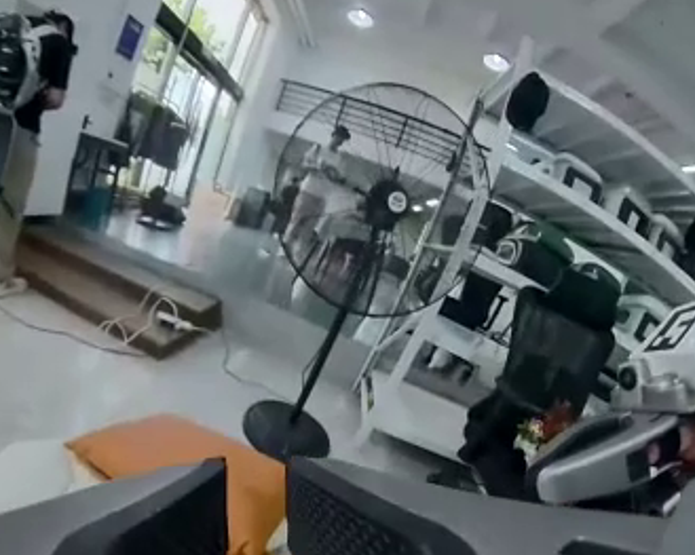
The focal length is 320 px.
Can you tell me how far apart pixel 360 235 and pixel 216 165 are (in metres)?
6.12

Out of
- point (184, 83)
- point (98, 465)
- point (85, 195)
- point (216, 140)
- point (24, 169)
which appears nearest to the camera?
point (98, 465)

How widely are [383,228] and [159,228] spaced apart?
2.80 m

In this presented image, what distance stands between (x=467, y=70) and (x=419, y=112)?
7231 mm

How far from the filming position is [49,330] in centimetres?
114.8

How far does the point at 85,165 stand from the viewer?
100.24 inches

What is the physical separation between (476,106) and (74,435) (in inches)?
100.21

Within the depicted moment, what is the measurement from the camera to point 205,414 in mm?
1217

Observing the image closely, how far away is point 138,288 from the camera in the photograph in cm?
170.3

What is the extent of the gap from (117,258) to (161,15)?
12.044 feet

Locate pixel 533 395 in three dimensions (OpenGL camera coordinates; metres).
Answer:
(0.771, -0.456, -1.236)

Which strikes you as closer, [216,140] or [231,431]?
[231,431]

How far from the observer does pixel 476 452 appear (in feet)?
3.60

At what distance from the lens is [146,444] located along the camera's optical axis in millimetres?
610

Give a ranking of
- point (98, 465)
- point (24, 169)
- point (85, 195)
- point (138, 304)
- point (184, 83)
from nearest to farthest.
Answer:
point (98, 465) → point (24, 169) → point (138, 304) → point (85, 195) → point (184, 83)

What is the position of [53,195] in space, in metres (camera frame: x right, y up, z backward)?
(-2.434, 0.779, -1.957)

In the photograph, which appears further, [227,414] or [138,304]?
[138,304]

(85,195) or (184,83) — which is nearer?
(85,195)

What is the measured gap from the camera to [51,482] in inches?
16.95

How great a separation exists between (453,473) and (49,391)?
75.51 inches

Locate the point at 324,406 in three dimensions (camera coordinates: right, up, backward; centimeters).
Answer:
(-10.9, -72.8, -173.8)

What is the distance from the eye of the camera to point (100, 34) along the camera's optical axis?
2174 millimetres

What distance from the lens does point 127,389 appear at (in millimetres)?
1103
